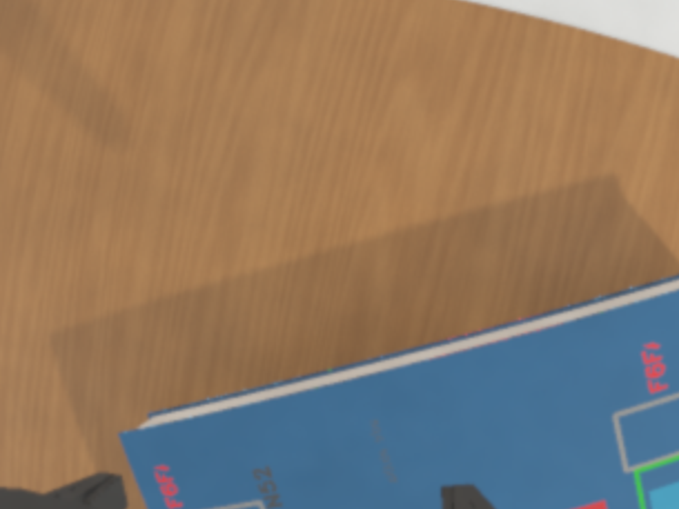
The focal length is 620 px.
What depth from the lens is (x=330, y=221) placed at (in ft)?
0.63

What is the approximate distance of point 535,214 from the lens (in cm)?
18.1

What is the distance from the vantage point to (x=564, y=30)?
17.6 centimetres

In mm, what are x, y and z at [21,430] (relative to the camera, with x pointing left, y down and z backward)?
(126, 65, -216)

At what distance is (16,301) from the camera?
213 mm

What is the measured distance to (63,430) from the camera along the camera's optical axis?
0.21m

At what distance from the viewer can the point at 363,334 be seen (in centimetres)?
19.1

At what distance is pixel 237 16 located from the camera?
7.60 inches

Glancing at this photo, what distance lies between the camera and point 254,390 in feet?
0.65

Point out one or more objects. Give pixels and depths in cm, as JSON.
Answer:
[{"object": "book", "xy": [510, 418], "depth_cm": 16.3}]

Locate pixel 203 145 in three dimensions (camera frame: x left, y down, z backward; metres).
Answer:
(0.044, -0.035, -0.197)
